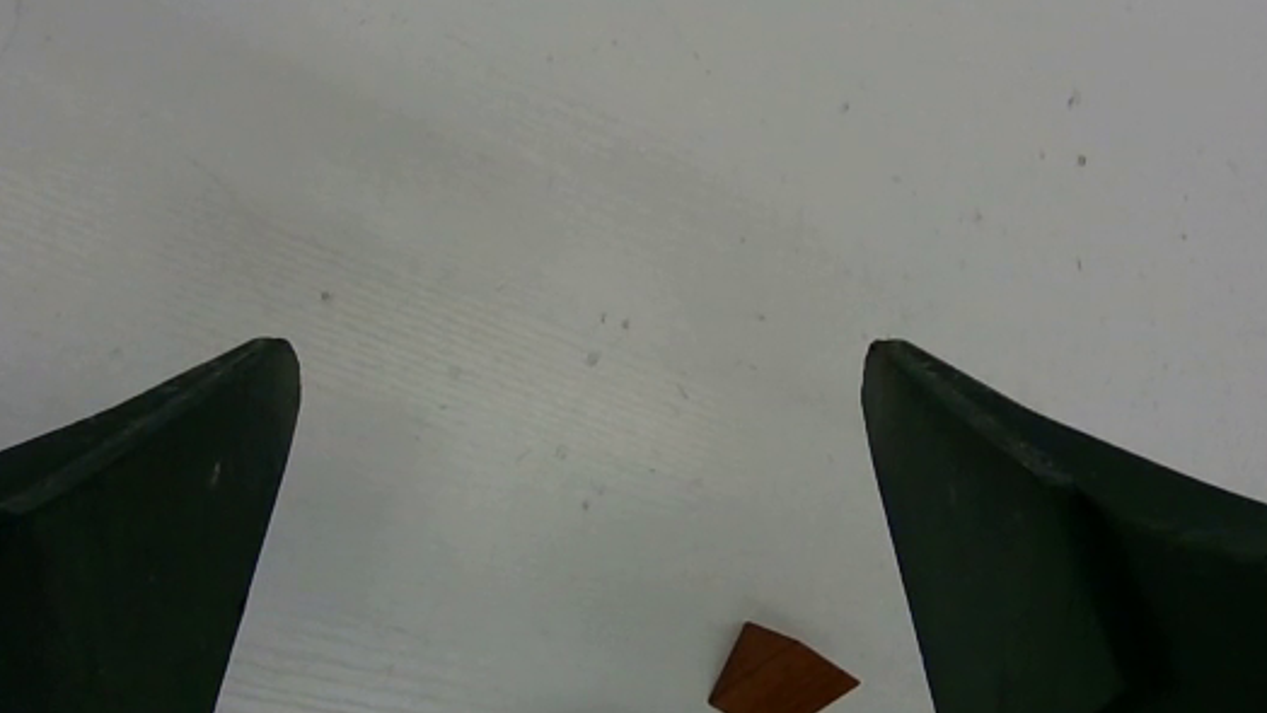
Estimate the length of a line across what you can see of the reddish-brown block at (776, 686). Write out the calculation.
Real span ≈ 3.4 cm
Opposite edges: (728, 656), (816, 711)
Apparent span = √((816 − 728)² + (711 − 656)²) = 104 px
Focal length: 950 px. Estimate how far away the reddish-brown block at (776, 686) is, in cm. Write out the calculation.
Depth = focal length × real span ÷ apparent span = 950 × 3.4 ÷ 104 = 31.1 cm
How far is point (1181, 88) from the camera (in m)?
0.45
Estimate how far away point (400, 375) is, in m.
0.28
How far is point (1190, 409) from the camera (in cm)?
42.5
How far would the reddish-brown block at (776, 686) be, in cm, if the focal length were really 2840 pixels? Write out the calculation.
Depth = focal length × real span ÷ apparent span = 2840 × 3.4 ÷ 104 = 92.8 cm
